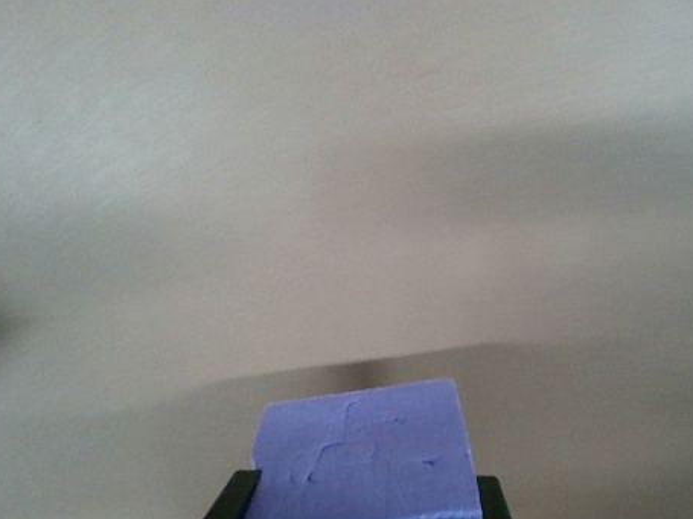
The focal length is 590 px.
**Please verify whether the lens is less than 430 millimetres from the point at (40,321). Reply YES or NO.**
YES

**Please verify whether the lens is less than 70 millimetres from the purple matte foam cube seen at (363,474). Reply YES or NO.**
NO

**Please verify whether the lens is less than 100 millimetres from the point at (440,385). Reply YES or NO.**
NO

